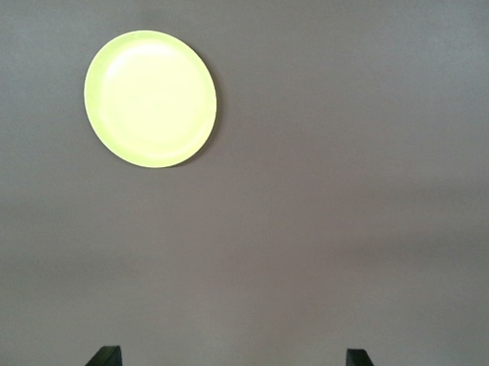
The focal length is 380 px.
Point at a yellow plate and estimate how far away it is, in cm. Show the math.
Location: (150, 97)
Endpoints: (150, 31), (150, 166)
Apparent size = 166 − 31 = 135 px
Real size ≈ 18.6 cm
Distance from the camera = focal length × real size / apparent size = 380 × 18.6 / 135 = 52.4 cm
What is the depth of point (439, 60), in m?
0.539
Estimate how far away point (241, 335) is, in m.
0.674
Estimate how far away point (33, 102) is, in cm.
55.2
